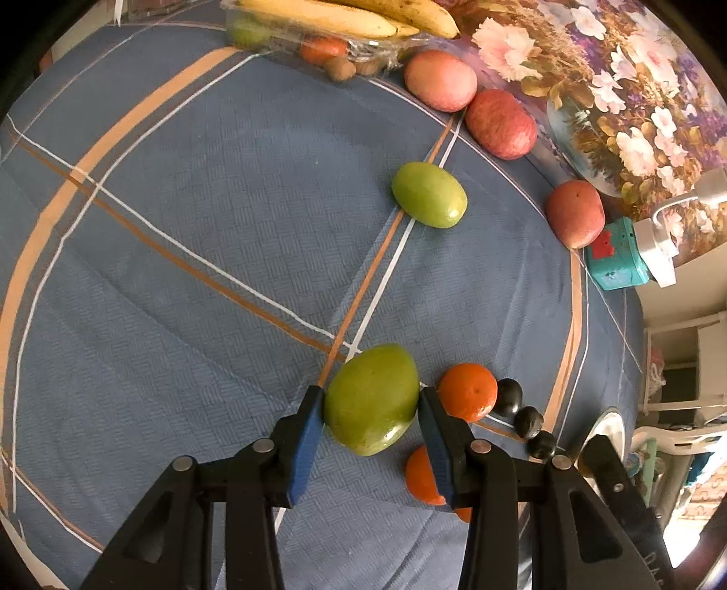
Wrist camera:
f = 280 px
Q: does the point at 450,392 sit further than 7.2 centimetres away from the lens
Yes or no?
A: yes
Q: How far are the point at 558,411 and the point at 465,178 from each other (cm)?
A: 23.1
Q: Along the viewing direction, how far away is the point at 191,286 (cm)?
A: 12.1
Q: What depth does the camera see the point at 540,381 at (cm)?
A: 20.4
